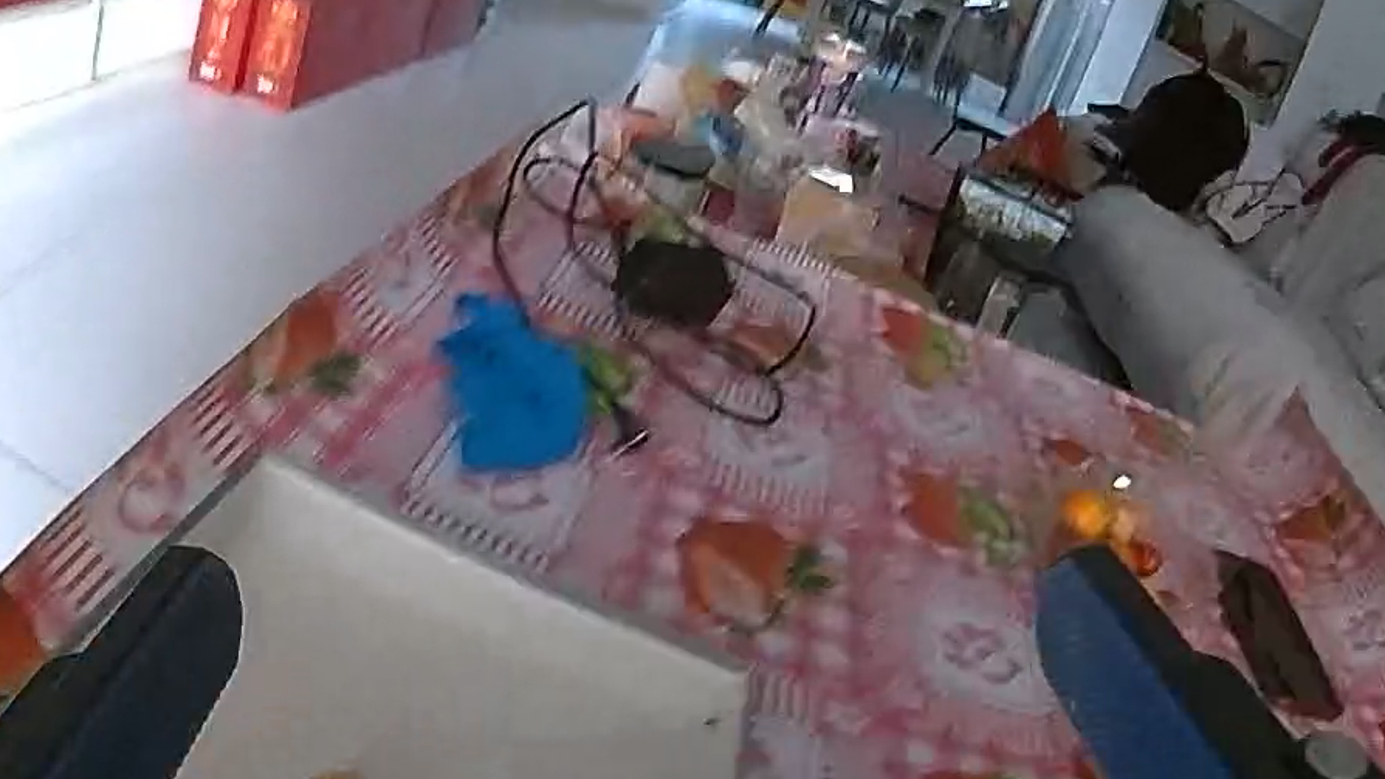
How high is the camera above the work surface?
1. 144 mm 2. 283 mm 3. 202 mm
2.
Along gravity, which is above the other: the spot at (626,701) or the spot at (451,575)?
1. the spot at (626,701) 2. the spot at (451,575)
2.
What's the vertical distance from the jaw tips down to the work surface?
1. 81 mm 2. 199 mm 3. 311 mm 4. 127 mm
2.
